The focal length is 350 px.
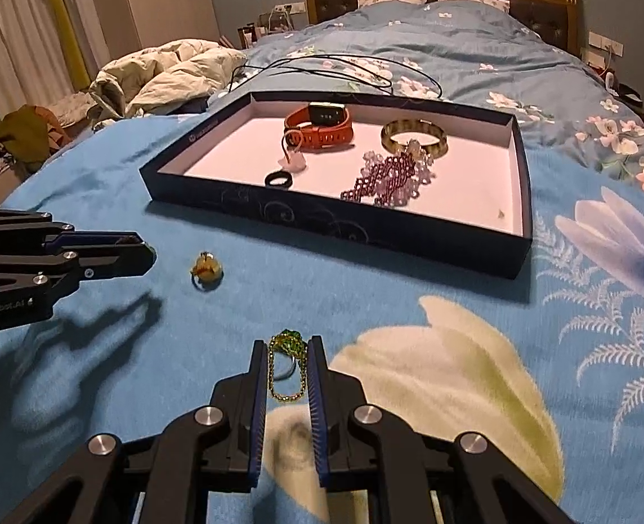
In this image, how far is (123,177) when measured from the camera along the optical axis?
320 mm

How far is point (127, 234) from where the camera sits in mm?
177

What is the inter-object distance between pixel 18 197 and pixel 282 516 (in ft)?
1.675

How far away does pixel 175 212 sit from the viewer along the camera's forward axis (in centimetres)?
26.5

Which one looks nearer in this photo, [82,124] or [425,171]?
[425,171]

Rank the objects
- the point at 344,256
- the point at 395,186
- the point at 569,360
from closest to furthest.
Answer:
1. the point at 569,360
2. the point at 344,256
3. the point at 395,186

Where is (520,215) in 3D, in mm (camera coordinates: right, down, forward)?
(133, -31, 202)

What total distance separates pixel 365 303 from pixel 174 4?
2.926 m

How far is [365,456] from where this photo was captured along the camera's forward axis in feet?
0.213

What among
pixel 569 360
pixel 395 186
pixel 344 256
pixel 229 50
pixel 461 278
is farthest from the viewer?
pixel 229 50

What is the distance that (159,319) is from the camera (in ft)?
0.607

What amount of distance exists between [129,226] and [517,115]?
30.19 inches

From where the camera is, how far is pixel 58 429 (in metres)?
0.130

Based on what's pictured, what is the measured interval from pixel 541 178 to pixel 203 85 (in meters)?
0.874

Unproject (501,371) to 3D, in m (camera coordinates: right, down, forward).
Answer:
(0.087, 0.051, 0.144)

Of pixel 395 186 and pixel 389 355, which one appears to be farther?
pixel 395 186

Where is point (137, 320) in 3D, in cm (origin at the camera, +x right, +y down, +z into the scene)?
(-11.1, 3.6, 18.5)

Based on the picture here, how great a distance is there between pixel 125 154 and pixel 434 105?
0.358m

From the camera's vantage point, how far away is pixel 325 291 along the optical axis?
0.628 ft

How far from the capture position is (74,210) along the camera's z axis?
29.0 centimetres

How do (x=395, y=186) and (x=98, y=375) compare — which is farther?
(x=395, y=186)

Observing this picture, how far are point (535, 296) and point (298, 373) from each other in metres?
0.140

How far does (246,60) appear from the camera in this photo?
0.983 m
